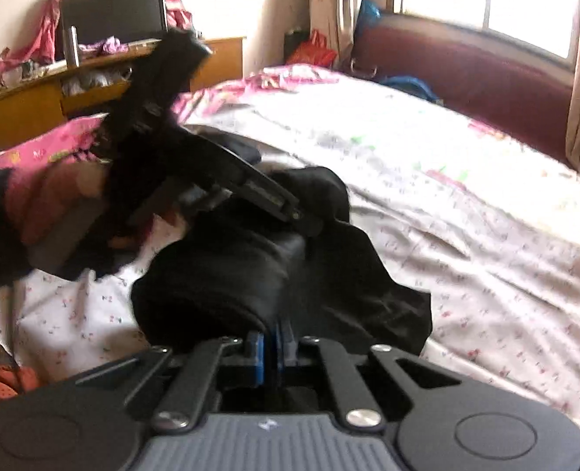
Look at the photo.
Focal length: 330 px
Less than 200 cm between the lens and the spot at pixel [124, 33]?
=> Yes
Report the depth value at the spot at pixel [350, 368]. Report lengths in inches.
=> Roughly 3.0 in
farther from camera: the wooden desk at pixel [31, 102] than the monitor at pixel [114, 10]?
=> No
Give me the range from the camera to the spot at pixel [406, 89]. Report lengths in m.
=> Roughly 1.750 m
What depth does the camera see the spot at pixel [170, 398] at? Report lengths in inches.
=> Roughly 2.3 in
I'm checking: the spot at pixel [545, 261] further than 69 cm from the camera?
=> No
